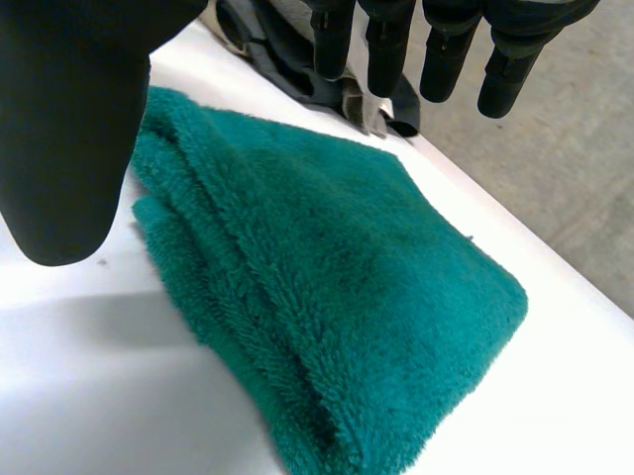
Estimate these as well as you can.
1. Find the depth of the point at (293, 420). Give it in mm.
~125 mm.
2. Find the depth of the point at (241, 296). Give it in mm.
~144 mm.
3. Find the depth of the point at (174, 263). Give it in mm.
~152 mm.
4. Find the depth of the point at (432, 412). Give it in mm.
~135 mm.
